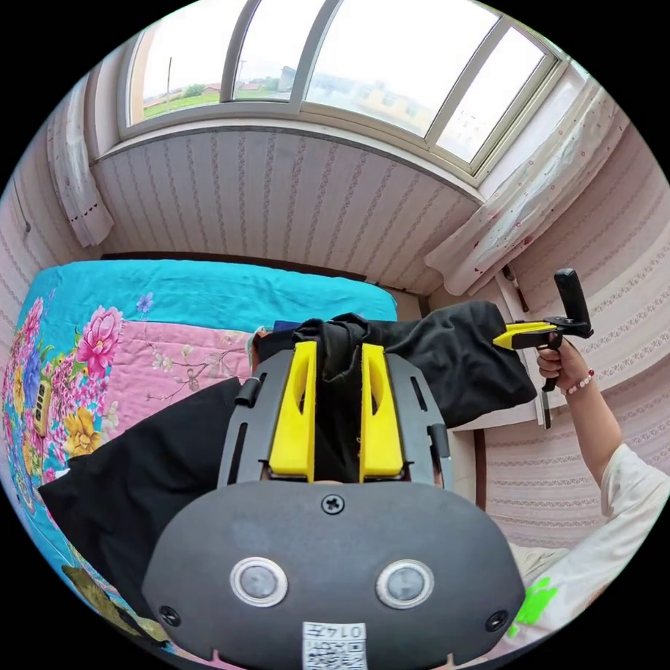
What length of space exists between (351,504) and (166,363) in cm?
57.2

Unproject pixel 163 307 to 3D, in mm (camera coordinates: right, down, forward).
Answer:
(-486, -82, 461)

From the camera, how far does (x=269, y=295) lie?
21.91 inches

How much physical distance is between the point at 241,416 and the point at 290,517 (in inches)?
1.81

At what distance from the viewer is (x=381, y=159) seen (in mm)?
688

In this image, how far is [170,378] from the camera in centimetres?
40.7

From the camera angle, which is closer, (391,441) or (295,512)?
(295,512)

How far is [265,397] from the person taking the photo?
0.08m

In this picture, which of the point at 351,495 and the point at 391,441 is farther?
the point at 391,441

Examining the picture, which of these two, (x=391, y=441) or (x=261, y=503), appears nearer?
(x=261, y=503)

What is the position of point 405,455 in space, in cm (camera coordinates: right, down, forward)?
(2.5, 4.2, 6.3)

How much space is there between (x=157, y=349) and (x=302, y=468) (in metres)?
0.58

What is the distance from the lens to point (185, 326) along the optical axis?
0.46 meters

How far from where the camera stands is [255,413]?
0.08 m

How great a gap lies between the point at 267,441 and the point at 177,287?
0.63 m

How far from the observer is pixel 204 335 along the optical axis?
47.1cm

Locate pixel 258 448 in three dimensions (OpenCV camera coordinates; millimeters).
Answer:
(-28, 40, 64)

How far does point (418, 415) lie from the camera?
3.01 inches

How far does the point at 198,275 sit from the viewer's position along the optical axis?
51.9cm

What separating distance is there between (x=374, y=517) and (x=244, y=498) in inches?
1.42
